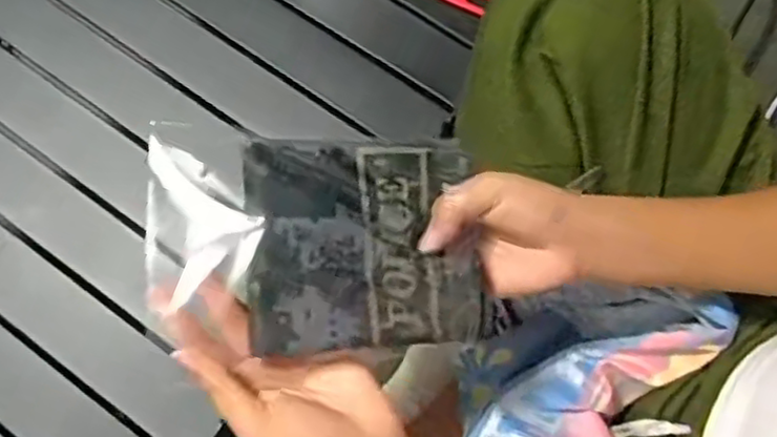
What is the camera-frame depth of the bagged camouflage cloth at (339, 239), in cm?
39.0
